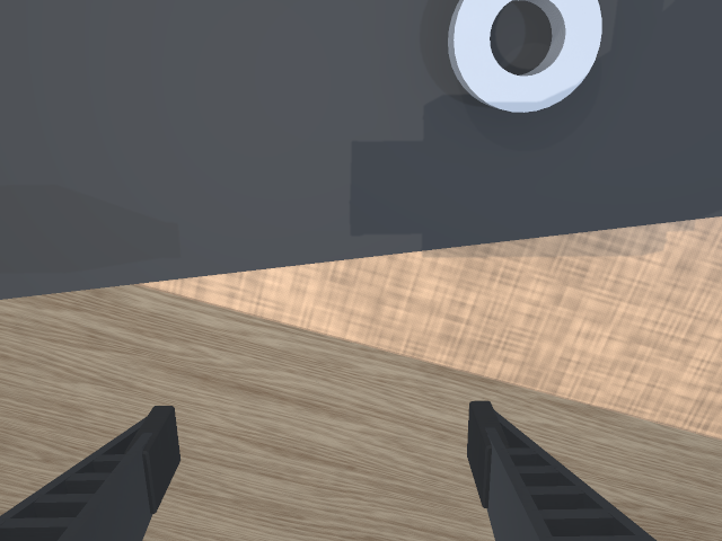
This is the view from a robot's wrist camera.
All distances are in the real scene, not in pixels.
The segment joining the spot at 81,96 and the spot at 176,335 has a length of 1.14 m.
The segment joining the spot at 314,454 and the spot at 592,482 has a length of 0.71 m.
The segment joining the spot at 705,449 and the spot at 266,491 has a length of 1.10 m.
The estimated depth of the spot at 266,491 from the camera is 1.50 m.
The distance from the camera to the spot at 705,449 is 1.45 m.
